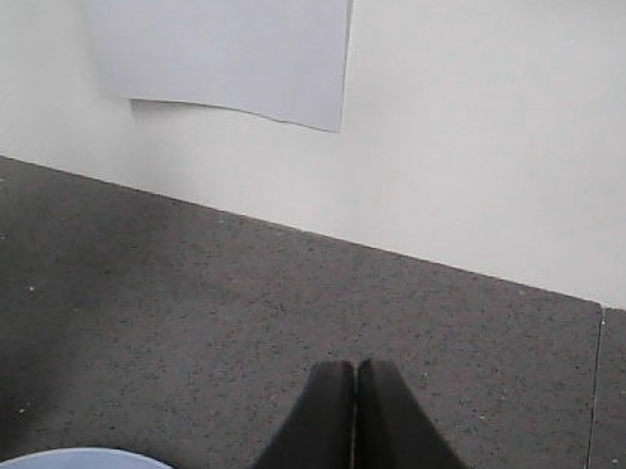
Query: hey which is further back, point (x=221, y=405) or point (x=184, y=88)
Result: point (x=184, y=88)
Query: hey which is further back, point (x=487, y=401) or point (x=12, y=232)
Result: point (x=12, y=232)
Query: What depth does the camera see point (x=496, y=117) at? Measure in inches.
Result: 21.6
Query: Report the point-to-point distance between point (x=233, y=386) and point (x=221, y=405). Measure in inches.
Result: 0.7
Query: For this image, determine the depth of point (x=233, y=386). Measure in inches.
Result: 21.6
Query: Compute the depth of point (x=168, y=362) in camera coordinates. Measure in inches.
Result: 22.3
